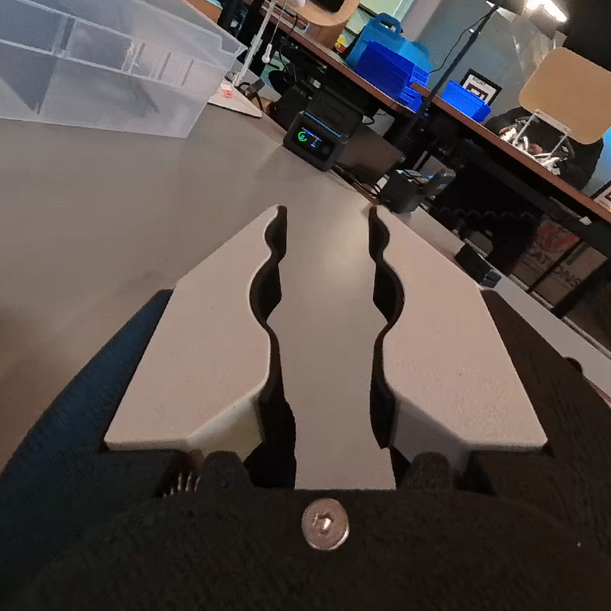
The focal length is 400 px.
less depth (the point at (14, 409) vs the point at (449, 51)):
The point at (14, 409)
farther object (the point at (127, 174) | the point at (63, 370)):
The point at (127, 174)
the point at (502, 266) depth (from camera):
211 cm
